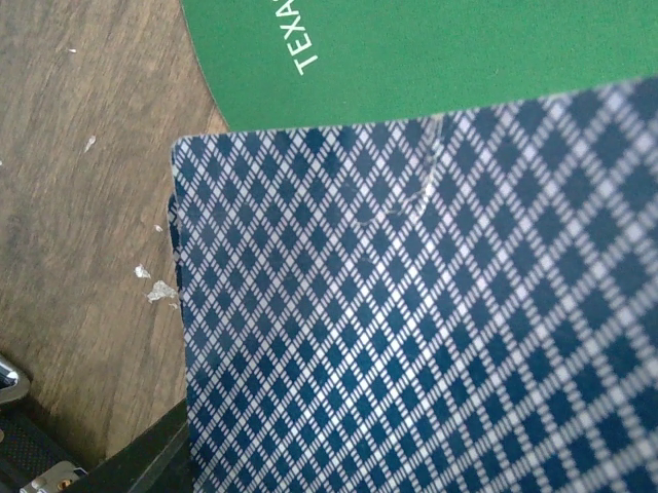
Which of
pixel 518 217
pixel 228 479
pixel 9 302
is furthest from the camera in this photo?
pixel 9 302

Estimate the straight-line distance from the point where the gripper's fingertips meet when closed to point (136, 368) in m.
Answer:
0.159

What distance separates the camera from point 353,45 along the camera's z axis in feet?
0.588

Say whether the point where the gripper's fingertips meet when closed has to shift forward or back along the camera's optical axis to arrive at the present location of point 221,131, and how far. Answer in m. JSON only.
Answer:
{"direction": "forward", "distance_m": 0.100}

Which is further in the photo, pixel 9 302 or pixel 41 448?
pixel 9 302

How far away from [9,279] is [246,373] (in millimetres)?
234

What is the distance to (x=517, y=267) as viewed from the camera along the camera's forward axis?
0.046 meters

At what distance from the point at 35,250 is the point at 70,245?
0.023 m

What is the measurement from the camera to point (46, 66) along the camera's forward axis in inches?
8.32

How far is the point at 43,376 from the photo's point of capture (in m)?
0.223

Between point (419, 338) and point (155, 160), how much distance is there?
190mm

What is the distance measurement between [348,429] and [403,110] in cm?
15.1

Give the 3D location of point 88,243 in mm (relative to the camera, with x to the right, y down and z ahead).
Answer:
(-130, -3, 213)

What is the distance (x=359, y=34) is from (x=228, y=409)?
0.555 feet

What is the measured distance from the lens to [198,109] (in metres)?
0.197

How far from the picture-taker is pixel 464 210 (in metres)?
0.048

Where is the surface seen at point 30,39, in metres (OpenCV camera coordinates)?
(-0.161, -0.112, 0.212)

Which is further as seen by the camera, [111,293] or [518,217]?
[111,293]

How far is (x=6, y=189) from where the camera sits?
0.221 m

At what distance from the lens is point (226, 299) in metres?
0.062

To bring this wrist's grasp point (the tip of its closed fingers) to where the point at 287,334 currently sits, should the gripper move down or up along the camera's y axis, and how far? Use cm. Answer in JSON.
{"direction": "up", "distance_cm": 2.2}

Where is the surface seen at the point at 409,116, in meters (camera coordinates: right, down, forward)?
(0.034, -0.059, 0.176)

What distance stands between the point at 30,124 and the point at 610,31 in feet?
0.924

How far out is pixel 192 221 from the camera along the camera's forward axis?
61 millimetres

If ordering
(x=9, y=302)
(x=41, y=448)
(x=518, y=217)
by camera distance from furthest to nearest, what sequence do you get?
(x=9, y=302)
(x=41, y=448)
(x=518, y=217)

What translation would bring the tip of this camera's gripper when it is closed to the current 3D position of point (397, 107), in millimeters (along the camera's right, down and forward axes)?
(28, -98, 82)

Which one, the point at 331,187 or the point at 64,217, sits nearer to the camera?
the point at 331,187
